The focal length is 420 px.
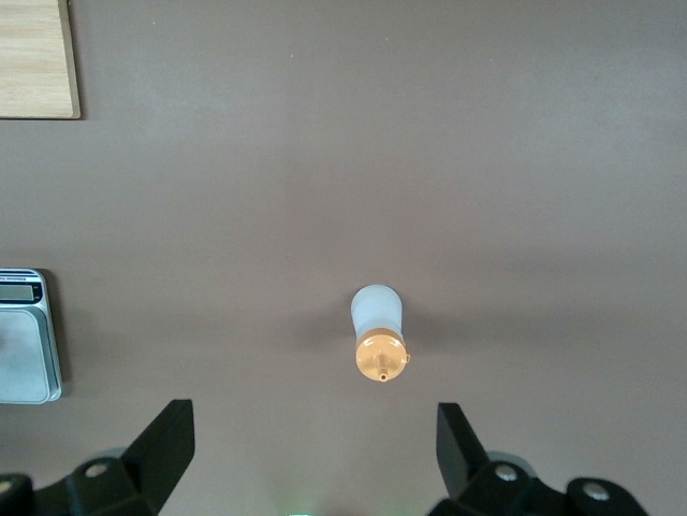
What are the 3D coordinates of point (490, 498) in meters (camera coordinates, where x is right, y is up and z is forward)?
(0.033, -0.054, 0.093)

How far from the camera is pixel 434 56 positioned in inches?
20.04

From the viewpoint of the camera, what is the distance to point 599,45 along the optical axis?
0.50 metres

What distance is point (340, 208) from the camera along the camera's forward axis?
55.5 centimetres

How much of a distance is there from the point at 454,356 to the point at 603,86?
400mm

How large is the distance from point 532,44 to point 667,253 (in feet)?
1.08

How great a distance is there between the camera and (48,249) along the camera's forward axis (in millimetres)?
582

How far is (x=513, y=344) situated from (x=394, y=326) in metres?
0.23

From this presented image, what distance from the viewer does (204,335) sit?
605 mm

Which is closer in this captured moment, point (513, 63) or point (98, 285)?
point (513, 63)

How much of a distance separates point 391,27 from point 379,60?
0.132 ft

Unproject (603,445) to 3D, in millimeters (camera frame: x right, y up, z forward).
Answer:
(392, -282, 626)

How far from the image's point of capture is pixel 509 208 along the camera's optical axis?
548mm

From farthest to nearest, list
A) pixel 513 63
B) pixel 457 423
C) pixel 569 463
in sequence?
pixel 569 463, pixel 513 63, pixel 457 423

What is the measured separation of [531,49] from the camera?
1.654ft

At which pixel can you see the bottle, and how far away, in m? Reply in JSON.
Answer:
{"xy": [378, 329], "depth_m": 0.446}

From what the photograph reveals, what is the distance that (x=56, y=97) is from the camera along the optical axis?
20.40 inches

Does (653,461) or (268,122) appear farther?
(653,461)
